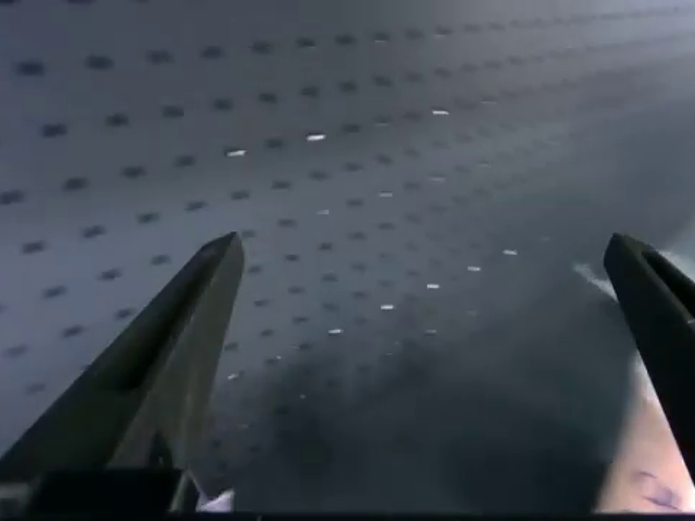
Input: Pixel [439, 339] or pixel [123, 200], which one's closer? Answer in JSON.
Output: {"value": "pixel [123, 200]"}
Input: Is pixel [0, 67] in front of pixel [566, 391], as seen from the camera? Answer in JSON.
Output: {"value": true}
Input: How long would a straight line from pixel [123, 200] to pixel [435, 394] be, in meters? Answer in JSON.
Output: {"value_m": 0.294}
